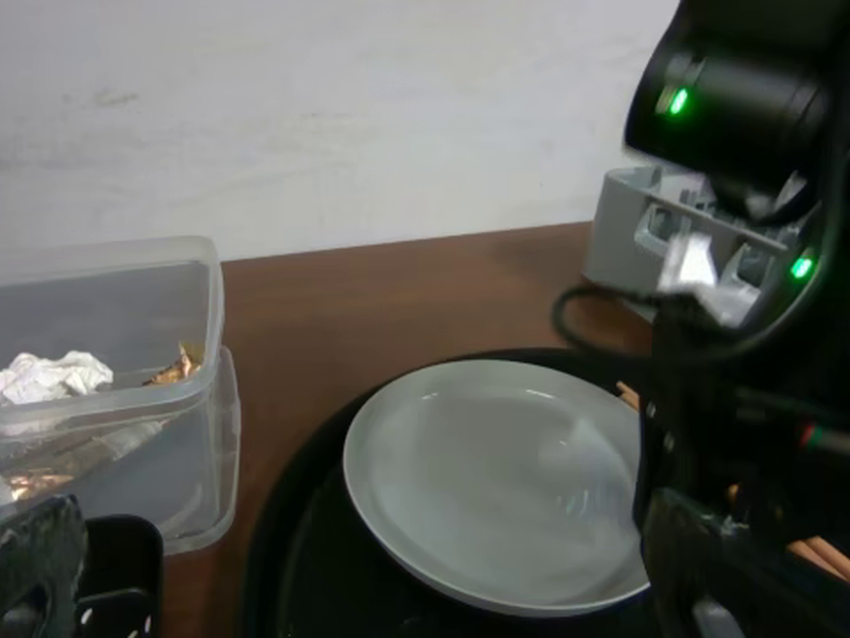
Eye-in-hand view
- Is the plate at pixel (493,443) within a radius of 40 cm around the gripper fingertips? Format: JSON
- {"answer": true}
